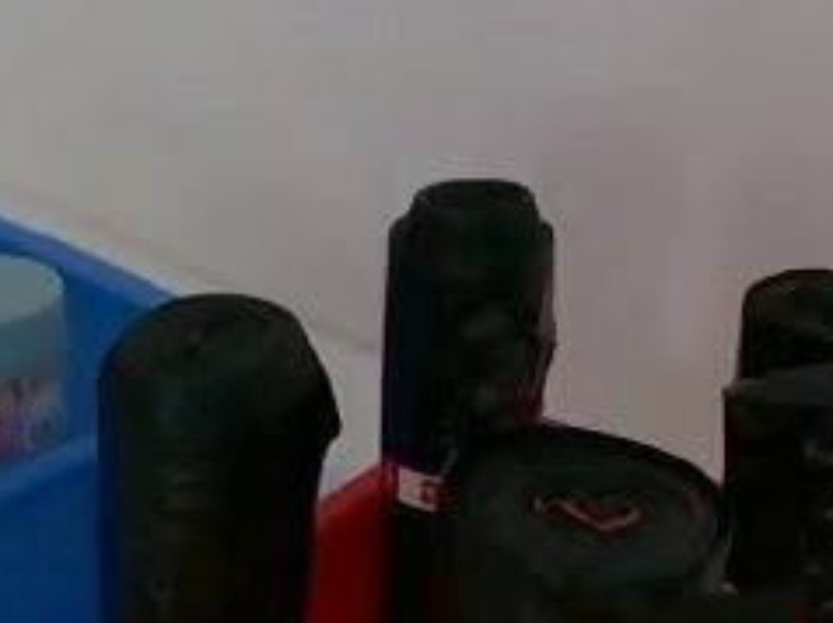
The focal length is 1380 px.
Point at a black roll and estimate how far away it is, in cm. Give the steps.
Position in the image: (222, 418)
Edges: (103, 595), (306, 595)
Span in the image = 306 − 103 = 203 px
True span ≈ 3.7 cm
Depth = focal length × true span ÷ span in the image = 1380 × 3.7 ÷ 203 = 25.2 cm
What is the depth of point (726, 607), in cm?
19.8
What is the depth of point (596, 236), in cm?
51.1
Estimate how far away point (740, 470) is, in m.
0.293
